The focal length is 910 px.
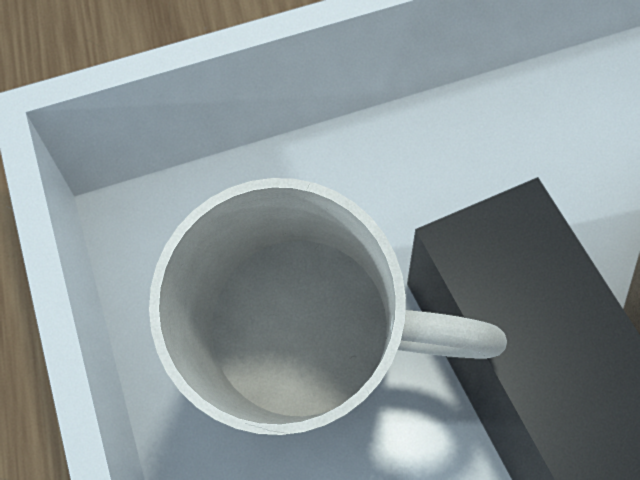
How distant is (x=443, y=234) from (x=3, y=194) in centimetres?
21.7

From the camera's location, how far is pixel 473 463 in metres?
0.371

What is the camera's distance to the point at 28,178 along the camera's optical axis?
351mm

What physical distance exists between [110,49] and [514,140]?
21.1cm

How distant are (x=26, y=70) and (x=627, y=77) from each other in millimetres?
304

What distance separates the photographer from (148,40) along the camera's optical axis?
0.472m

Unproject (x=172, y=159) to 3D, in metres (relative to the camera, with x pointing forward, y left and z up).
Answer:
(0.429, 0.070, 0.038)

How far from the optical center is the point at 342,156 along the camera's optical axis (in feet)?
1.427

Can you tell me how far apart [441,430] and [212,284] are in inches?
4.51

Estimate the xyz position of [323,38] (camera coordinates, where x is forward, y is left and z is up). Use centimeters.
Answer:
(38.6, -0.1, 8.6)

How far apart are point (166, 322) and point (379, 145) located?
0.188 metres

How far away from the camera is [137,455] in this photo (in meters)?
0.373

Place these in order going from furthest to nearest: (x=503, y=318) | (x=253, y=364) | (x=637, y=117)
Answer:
(x=637, y=117) > (x=253, y=364) > (x=503, y=318)

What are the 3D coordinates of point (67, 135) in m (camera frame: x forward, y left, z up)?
(0.387, 0.108, 0.045)

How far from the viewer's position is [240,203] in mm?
288

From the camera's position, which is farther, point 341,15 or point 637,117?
point 637,117

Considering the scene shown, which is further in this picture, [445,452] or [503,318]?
[445,452]

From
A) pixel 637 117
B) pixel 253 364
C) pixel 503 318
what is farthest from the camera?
pixel 637 117

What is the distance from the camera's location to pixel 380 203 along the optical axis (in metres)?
0.423

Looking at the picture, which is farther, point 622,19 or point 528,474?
point 622,19

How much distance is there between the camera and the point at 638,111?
0.441 m

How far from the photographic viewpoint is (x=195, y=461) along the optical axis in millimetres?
374

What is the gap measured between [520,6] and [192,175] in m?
0.171
